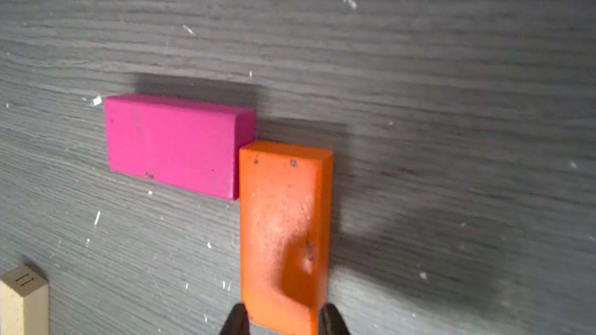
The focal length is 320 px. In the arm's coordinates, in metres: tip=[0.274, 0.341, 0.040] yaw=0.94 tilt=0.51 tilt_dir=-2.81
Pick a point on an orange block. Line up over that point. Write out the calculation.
Orange block: at (284, 234)
Going straight down, the gripper lands at: (300, 304)
Offset right in the image ~ -0.005 m
Offset up in the image ~ 0.021 m
Image right, in the arm's axes = (cos(yaw), sin(yaw)) = (cos(0.94), sin(0.94)) = (0.590, 0.808)
Image up, in the arm's axes = (-sin(yaw), cos(yaw)) = (-0.808, 0.590)
Move = offset right * image right + offset up * image up = -0.005 * (0.590, 0.808) + 0.021 * (-0.808, 0.590) = (-0.020, 0.008) m
Goal = tip + move = (0.274, 0.341) + (-0.020, 0.008) = (0.254, 0.349) m
Length of the move = sqrt((-0.020)**2 + 0.008**2) = 0.022 m
Lined up already (within 0.02 m)? 0.022 >= 0.02, so no
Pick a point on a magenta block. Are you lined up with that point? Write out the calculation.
Magenta block: at (172, 146)
Going straight down, the gripper lands at: (300, 304)
Offset right in the image ~ -0.050 m
Offset up in the image ~ 0.043 m
Image right, in the arm's axes = (cos(yaw), sin(yaw)) = (cos(0.94), sin(0.94)) = (0.590, 0.808)
Image up, in the arm's axes = (-sin(yaw), cos(yaw)) = (-0.808, 0.590)
Move = offset right * image right + offset up * image up = -0.050 * (0.590, 0.808) + 0.043 * (-0.808, 0.590) = (-0.064, -0.015) m
Goal = tip + move = (0.274, 0.341) + (-0.064, -0.015) = (0.210, 0.326) m
Length of the move = sqrt((-0.064)**2 + (-0.015)**2) = 0.066 m
Lined up (within 0.02 m)? 0.066 >= 0.02, so no
